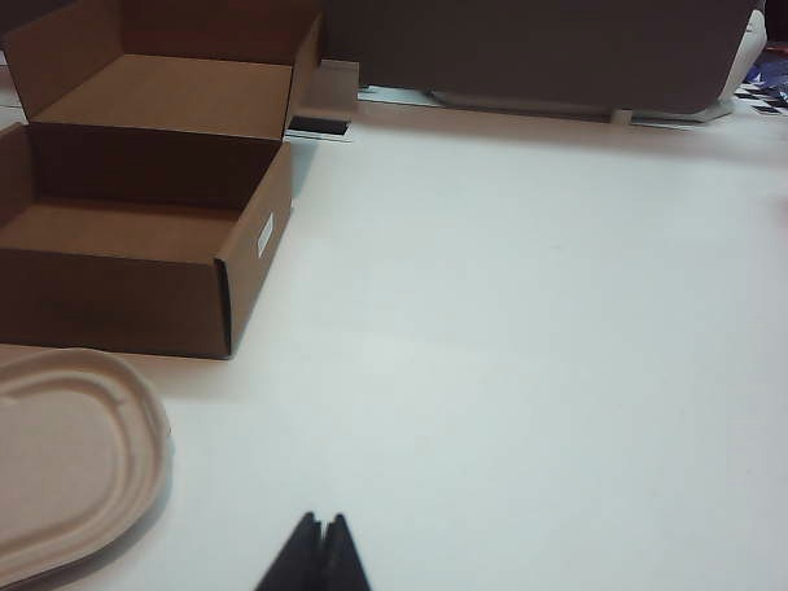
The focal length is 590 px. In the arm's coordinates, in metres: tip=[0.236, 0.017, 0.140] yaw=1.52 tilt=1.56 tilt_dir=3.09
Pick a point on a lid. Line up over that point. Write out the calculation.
Lid: at (43, 460)
Going straight down, the gripper lands: below the picture
Error right in the picture ≈ -0.135 m
Error up in the picture ≈ 0.121 m
Picture right, in the arm's axes = (cos(yaw), sin(yaw)) = (cos(1.52), sin(1.52)) = (0.051, 0.999)
Picture up, in the arm's axes = (-sin(yaw), cos(yaw)) = (-0.999, 0.051)
Move = error right * picture right + error up * picture up = -0.135 * (0.051, 0.999) + 0.121 * (-0.999, 0.051) = (-0.128, -0.129) m
Goal = tip + move = (0.236, 0.017) + (-0.128, -0.129) = (0.108, -0.112) m
Distance to move = sqrt((-0.128)^2 + (-0.129)^2) = 0.182 m
Lined up to begin with (within 0.02 m)? 0.182 >= 0.02, so no
